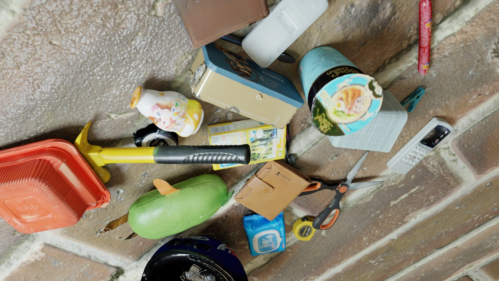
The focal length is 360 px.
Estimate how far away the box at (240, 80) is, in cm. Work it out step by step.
Endpoints: (191, 64), (296, 112)
True span ≈ 17.7 cm
Apparent span = √((296 − 191)² + (112 − 64)²) = 115 px
Depth = focal length × true span / apparent span = 360 × 17.7 / 115 = 55.4 cm
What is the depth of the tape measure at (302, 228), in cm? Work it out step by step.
Endpoints: (304, 216), (304, 240)
True span ≈ 6.0 cm
Apparent span = 240 − 216 = 24 px
Depth = focal length × true span / apparent span = 360 × 6.0 / 24 = 90.0 cm
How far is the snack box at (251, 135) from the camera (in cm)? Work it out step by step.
Endpoints: (209, 144), (286, 132)
True span ≈ 14.4 cm
Apparent span = √((286 − 209)² + (144 − 132)²) = 78 px
Depth = focal length × true span / apparent span = 360 × 14.4 / 78 = 66.5 cm
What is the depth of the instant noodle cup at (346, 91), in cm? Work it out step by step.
Endpoints: (330, 46), (330, 136)
True span ≈ 14.0 cm
Apparent span = 136 − 46 = 90 px
Depth = focal length × true span / apparent span = 360 × 14.0 / 90 = 56.0 cm
